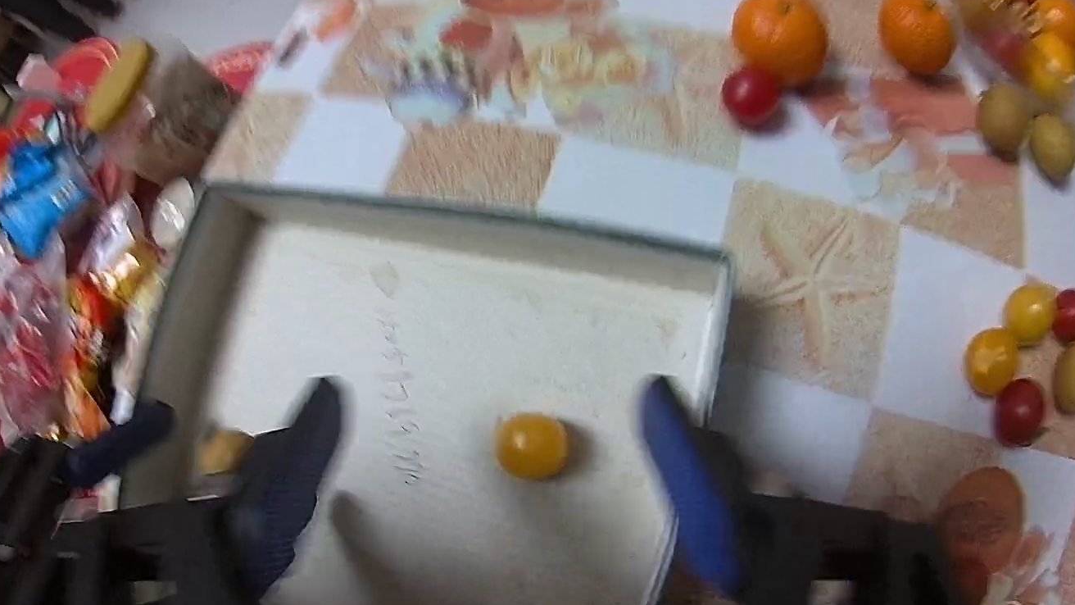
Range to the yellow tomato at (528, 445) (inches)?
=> 5.3 inches.
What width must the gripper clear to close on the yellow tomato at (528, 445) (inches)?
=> 0.8 inches.
